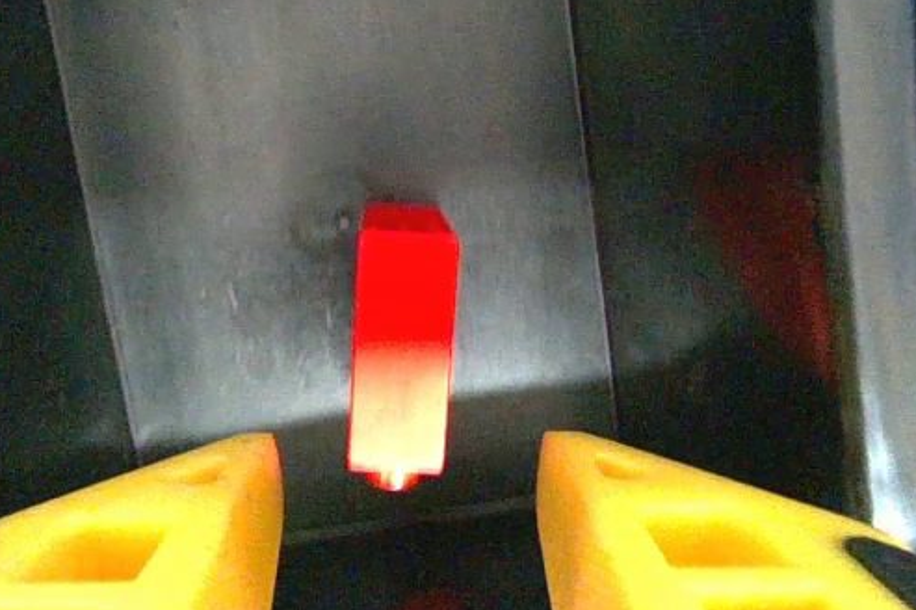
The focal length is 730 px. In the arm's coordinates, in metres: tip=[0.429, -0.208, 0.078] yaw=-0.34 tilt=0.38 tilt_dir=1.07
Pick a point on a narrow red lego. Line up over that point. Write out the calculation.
Narrow red lego: pixel (405, 283)
Going straight down, the gripper lands at: (400, 417)
Gap right in the image ≈ 0.001 m
Gap up in the image ≈ 0.021 m
Image right, in the arm's axes = (cos(yaw), sin(yaw)) = (cos(-0.34), sin(-0.34)) = (0.943, -0.333)
Image up, in the arm's axes = (-sin(yaw), cos(yaw)) = (0.333, 0.943)
Move = gap right × image right + gap up × image up = 0.001 × (0.943, -0.333) + 0.021 × (0.333, 0.943) = (0.008, 0.019) m
New position = tip + move = (0.429, -0.208) + (0.008, 0.019) = (0.437, -0.189) m
Length of the move = √(0.008² + 0.019²) = 0.021 m
Lined up before the move (within 0.02 m)? 0.021 ≥ 0.02, so no
